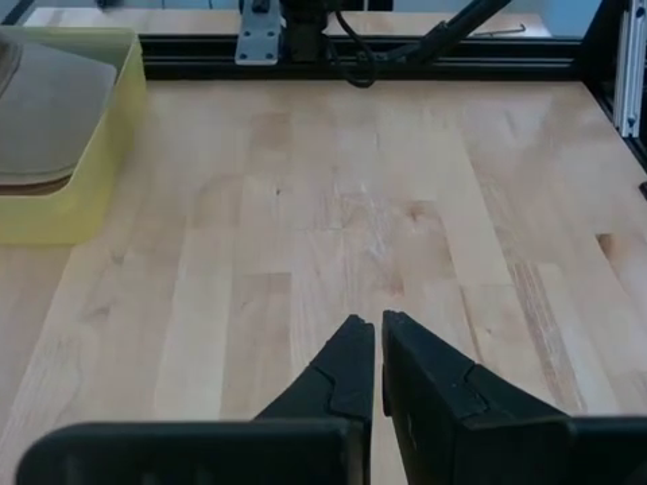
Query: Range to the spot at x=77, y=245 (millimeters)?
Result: ~379 millimeters.
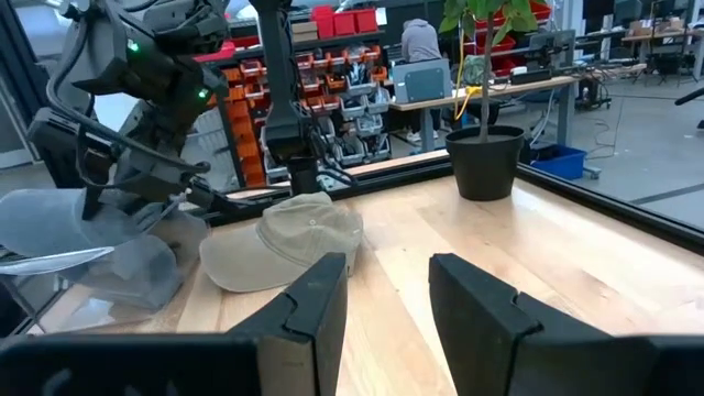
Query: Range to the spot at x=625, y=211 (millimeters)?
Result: ~425 millimeters.
